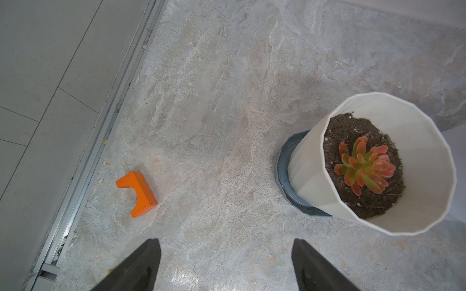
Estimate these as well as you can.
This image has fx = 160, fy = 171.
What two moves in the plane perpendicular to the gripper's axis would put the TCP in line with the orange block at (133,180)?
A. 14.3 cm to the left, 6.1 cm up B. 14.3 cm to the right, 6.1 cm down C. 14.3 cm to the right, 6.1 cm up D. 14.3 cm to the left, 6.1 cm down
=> D.
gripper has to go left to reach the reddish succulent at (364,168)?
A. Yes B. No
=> B.
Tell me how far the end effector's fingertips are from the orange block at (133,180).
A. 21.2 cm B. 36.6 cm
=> A.
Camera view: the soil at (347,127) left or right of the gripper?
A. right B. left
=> A.
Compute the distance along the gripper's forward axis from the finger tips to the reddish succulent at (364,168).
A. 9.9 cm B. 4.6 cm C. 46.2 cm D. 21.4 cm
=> A.
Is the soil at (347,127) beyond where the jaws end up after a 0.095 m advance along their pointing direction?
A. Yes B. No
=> A.
